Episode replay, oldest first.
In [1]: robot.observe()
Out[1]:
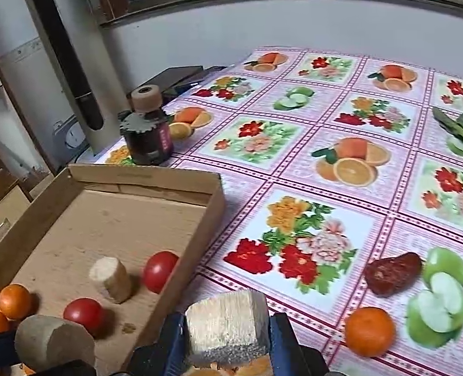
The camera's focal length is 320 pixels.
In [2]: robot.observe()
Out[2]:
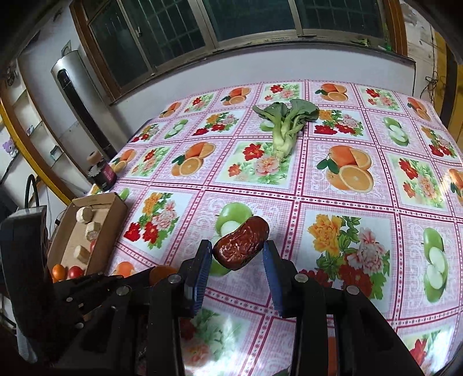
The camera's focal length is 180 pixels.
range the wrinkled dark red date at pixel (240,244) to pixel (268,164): 15 cm
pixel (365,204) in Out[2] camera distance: 16 cm
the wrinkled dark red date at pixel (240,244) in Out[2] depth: 12 cm
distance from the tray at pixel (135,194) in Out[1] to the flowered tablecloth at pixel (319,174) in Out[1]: 20 cm
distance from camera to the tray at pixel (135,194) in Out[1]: 33 cm
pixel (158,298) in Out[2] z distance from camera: 6 cm
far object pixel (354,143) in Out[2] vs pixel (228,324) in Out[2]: pixel (354,143) in Out[2]
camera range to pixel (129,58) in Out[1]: 193 cm
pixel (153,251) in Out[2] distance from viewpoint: 20 cm
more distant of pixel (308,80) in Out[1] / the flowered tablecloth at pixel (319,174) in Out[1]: pixel (308,80) in Out[1]
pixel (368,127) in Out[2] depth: 23 cm
